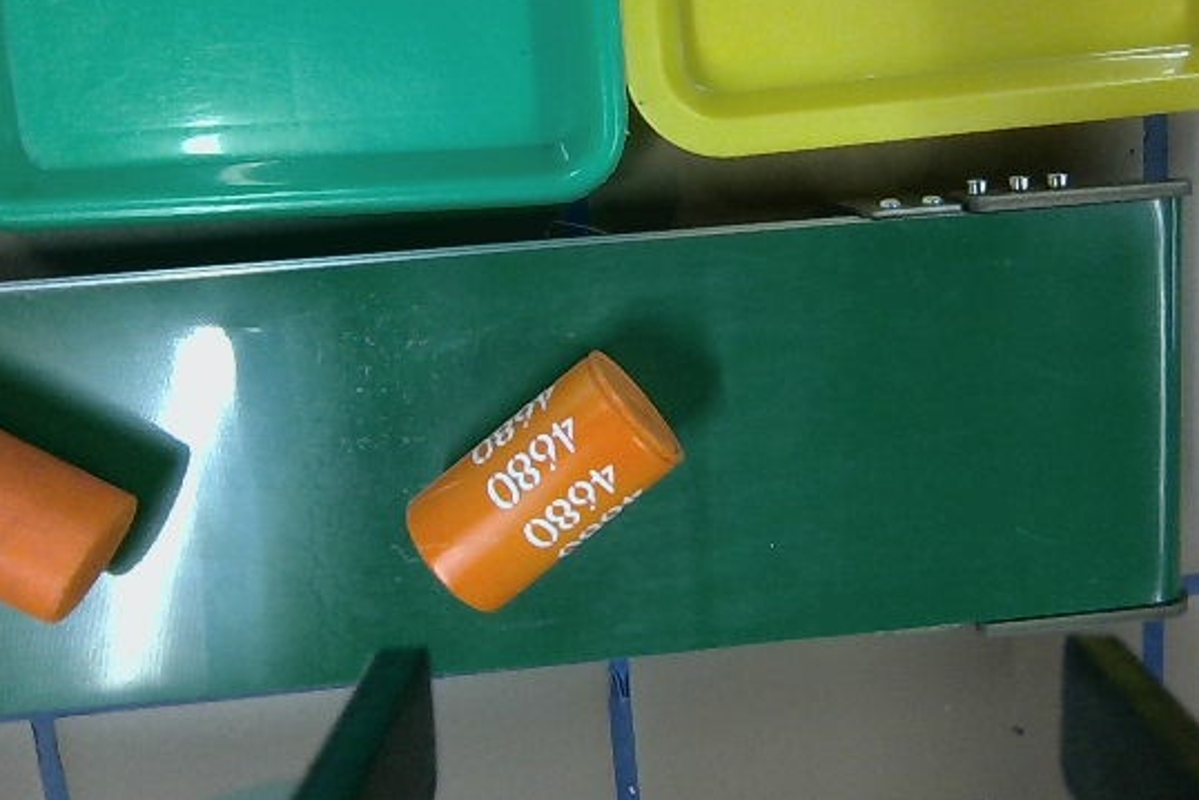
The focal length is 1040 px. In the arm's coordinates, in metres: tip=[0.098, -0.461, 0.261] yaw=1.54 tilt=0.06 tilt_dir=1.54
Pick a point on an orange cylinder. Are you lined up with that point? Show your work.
Orange cylinder: pixel (587, 446)
Going straight down, the gripper lands at: (668, 398)
Offset right in the picture ≈ -0.027 m
Offset up in the picture ≈ -0.008 m
Picture right, in the arm's axes = (cos(yaw), sin(yaw)) = (cos(1.54), sin(1.54)) = (0.031, 1.000)
Picture up, in the arm's axes = (-sin(yaw), cos(yaw)) = (-1.000, 0.031)
Move = offset right × picture right + offset up × picture up = -0.027 × (0.031, 1.000) + (-0.008) × (-1.000, 0.031) = (0.007, -0.027) m
New position = tip + move = (0.098, -0.461) + (0.007, -0.027) = (0.105, -0.488) m
Distance to move = √(0.007² + (-0.027)²) = 0.028 m
Lined up (within 0.02 m)? 0.028 ≥ 0.02, so no
